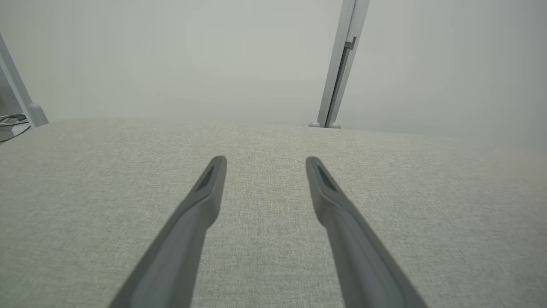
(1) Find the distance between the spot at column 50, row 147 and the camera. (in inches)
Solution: I'd estimate 11.2in.
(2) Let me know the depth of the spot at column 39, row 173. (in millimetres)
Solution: It's 237mm away.
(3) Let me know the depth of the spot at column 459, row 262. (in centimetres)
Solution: About 17.7cm.
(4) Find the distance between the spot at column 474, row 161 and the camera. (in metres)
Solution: Around 0.333m.
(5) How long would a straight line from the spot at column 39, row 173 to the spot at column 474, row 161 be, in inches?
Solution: Approximately 24.4in.
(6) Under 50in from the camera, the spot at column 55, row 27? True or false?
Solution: true
